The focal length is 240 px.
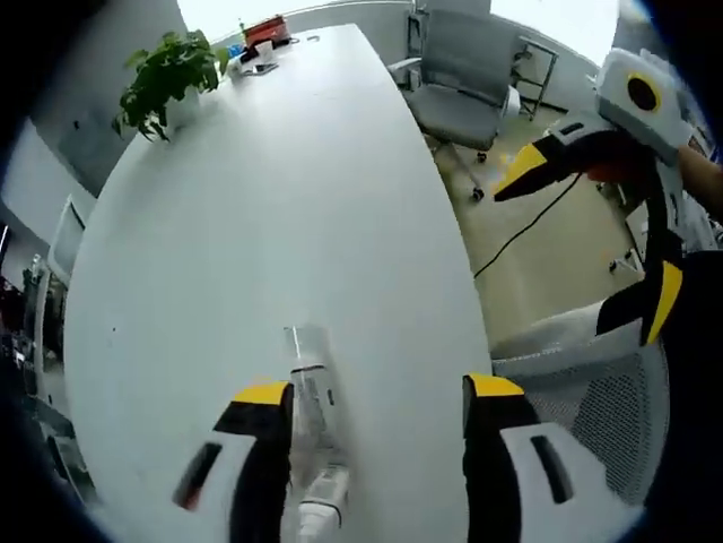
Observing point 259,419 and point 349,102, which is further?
point 349,102

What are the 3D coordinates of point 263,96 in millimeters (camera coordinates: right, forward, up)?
(-256, 441, 436)

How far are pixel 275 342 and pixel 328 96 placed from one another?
469 millimetres

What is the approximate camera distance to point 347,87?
1.338 feet

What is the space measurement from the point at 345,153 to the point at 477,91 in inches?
45.14

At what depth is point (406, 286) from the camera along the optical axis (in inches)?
9.39

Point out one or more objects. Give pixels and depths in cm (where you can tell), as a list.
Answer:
- small red box [267, 27]
- white cap [320, 519]
- long white oval table [271, 204]: 29.3 cm
- green leafy potted plant [170, 74]

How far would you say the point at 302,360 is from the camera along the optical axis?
0.192 metres

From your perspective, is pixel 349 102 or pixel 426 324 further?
pixel 349 102

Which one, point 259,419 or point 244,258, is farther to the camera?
point 244,258

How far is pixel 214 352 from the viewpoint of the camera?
22.5 cm

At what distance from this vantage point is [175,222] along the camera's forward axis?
306 millimetres

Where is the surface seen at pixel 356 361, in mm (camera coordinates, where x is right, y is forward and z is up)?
(-9, 215, -87)

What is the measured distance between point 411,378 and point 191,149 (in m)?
0.618

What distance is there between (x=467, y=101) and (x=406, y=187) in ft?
3.645

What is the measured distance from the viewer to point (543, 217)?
3.683 ft

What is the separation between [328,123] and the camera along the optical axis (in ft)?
1.158

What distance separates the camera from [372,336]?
0.732ft
